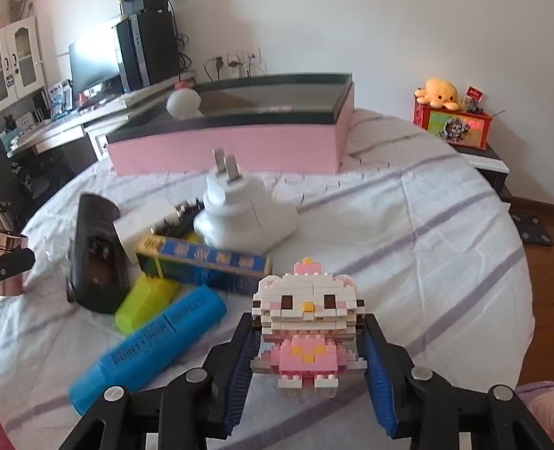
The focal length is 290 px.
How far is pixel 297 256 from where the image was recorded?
171mm

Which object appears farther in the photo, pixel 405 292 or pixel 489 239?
pixel 489 239

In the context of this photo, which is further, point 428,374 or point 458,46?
point 458,46

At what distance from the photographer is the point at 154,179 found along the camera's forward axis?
11.65 inches

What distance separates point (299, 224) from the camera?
19.5 centimetres

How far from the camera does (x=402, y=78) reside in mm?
1096

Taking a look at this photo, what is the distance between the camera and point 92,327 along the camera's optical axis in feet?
0.474

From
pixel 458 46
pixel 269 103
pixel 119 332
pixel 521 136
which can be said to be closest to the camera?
pixel 119 332

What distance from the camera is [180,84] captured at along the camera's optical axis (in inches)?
43.13

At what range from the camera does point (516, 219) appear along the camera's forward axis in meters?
1.138

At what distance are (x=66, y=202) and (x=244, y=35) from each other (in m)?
1.235

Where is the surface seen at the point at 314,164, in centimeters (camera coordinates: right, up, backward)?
(3.3, 5.5, -25.0)

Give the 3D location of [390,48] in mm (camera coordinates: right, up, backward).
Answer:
(478, 808, -1028)

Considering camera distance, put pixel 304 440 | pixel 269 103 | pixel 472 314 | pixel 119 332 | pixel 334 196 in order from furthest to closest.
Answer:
1. pixel 269 103
2. pixel 334 196
3. pixel 119 332
4. pixel 472 314
5. pixel 304 440

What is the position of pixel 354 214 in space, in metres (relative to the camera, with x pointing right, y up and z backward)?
(0.055, 0.008, -0.196)

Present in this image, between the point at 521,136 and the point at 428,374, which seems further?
the point at 521,136

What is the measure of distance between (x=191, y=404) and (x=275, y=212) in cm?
12.5

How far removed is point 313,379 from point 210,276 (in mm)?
85

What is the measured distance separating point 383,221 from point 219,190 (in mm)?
110

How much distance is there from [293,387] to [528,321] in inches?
5.47

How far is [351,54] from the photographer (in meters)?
1.101

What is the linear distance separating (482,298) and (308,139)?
7.15 inches

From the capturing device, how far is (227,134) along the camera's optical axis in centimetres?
25.5
